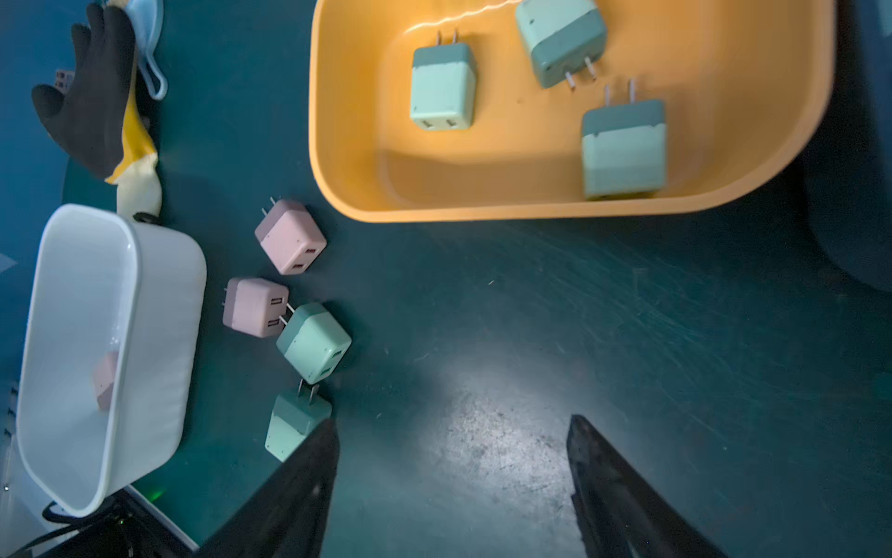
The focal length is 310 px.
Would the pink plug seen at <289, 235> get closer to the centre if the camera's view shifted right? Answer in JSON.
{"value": "no"}
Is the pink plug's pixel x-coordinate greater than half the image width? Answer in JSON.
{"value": "no"}
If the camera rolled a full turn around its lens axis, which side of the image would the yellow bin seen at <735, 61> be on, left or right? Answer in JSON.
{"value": "right"}
